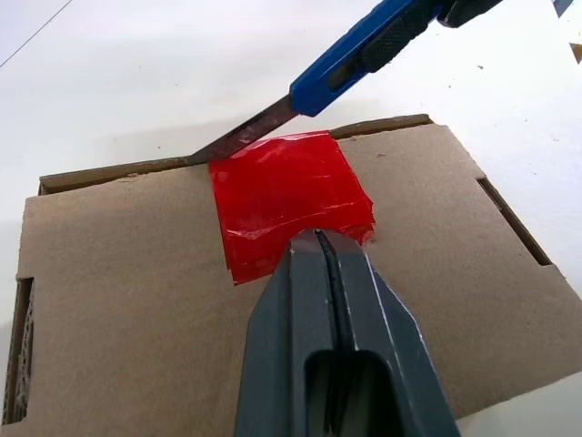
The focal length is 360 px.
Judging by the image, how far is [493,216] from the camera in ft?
0.388

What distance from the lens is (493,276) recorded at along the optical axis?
107mm

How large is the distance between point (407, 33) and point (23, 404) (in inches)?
5.25

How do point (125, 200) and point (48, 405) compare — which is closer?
point (48, 405)

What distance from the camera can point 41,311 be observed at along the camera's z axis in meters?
0.091

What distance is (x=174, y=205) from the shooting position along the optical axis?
0.375ft

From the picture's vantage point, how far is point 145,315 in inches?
3.67

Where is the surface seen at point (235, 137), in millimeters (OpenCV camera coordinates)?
(-18, -27, 119)

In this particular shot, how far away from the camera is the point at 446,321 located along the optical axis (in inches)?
3.86

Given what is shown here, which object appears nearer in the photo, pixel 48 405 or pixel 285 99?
pixel 48 405

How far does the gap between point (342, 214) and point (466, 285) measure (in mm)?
43

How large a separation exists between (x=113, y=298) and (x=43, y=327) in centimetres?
1.7

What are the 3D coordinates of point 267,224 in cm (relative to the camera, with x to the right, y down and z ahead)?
(-0.7, 0.2, 10.5)

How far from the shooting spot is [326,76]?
0.104 metres

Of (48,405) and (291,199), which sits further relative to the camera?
(291,199)

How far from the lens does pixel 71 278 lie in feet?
0.320

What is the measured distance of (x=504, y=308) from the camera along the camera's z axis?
101 mm

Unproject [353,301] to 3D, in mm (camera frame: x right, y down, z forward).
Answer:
(11, 15, 64)

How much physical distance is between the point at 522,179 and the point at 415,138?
0.401 ft

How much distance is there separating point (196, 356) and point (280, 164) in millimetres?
65
